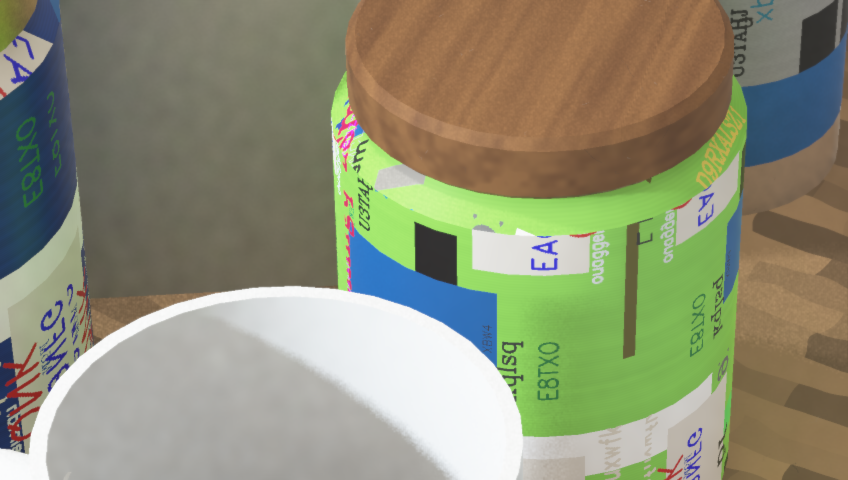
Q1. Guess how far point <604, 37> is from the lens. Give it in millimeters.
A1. It's roughly 644 millimetres from the lens.

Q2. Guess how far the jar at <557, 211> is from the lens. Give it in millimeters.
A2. It's roughly 625 millimetres from the lens.

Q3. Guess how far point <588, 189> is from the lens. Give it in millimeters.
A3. It's roughly 623 millimetres from the lens.

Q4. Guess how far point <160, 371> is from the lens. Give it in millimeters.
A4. It's roughly 597 millimetres from the lens.

